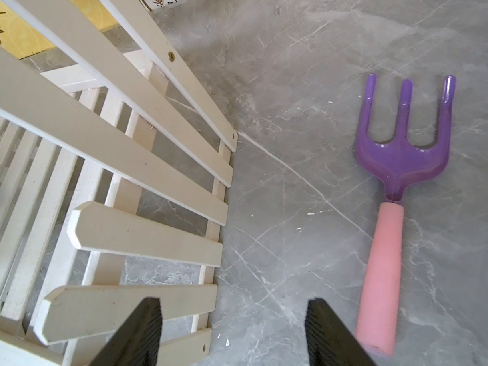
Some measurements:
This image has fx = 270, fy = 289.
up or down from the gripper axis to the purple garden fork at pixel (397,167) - down
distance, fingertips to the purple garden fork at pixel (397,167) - 20.8 centimetres
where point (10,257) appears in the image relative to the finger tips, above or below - above
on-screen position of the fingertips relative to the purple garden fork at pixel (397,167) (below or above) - below
